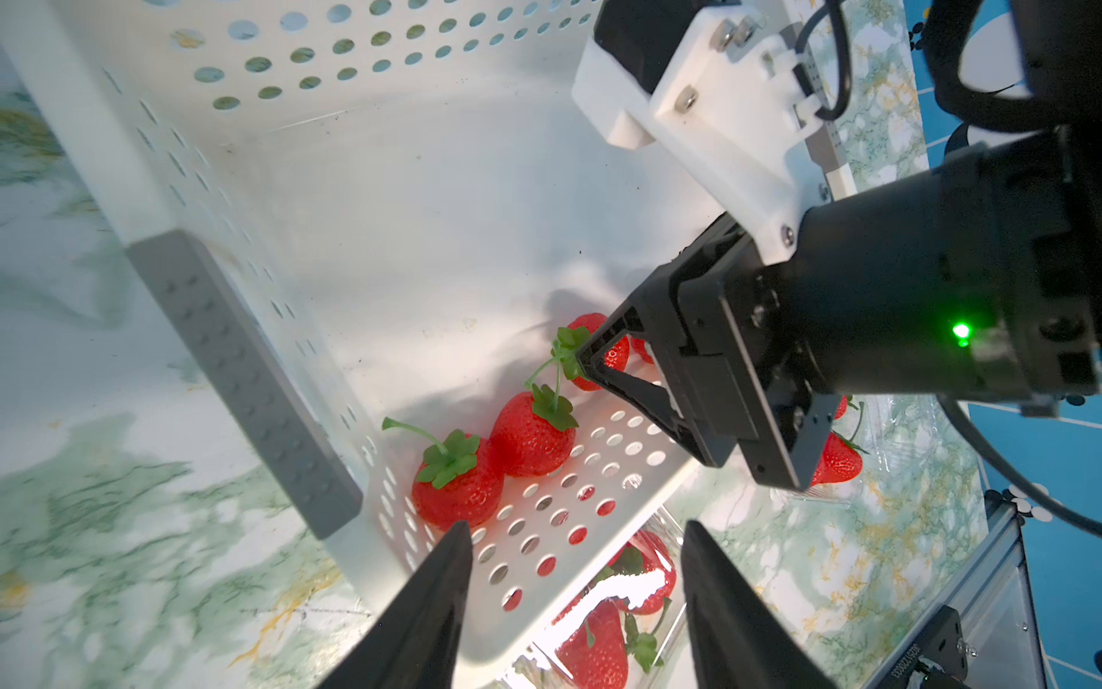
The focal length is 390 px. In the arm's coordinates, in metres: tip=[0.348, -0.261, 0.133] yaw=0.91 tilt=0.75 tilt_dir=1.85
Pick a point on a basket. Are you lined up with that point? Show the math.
Basket: pixel (418, 208)
Going straight down, the gripper lands at: (473, 468)
Gap right in the picture ≈ -0.024 m
Gap up in the picture ≈ 0.116 m
Picture right, in the arm's axes = (cos(yaw), sin(yaw)) = (cos(0.91), sin(0.91)) = (0.614, 0.790)
Picture up, in the arm's axes = (-sin(yaw), cos(yaw)) = (-0.790, 0.614)
Move = gap right × picture right + gap up × picture up = -0.024 × (0.614, 0.790) + 0.116 × (-0.790, 0.614) = (-0.106, 0.052) m
New position = tip + move = (0.348, -0.261) + (-0.106, 0.052) = (0.242, -0.209) m
Length of the move = √((-0.106)² + 0.052²) = 0.118 m
Lined up (within 0.02 m)? 0.118 ≥ 0.02, so no
